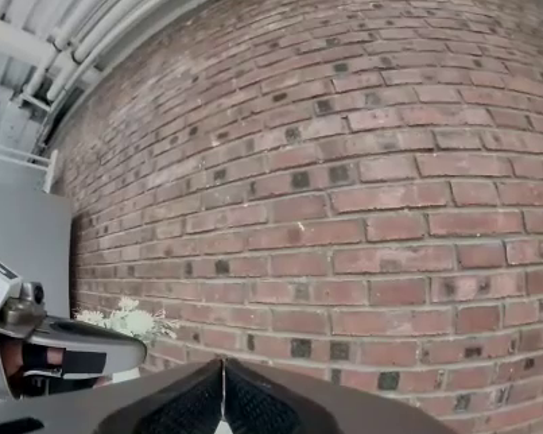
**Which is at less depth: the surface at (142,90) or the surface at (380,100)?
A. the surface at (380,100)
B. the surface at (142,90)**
A

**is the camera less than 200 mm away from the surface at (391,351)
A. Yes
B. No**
B

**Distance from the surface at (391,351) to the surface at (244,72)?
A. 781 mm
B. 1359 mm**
A

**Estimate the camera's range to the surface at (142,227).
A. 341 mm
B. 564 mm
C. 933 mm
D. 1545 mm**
B

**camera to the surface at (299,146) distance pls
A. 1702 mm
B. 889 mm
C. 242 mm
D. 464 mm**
D

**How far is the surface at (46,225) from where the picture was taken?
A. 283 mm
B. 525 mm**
B

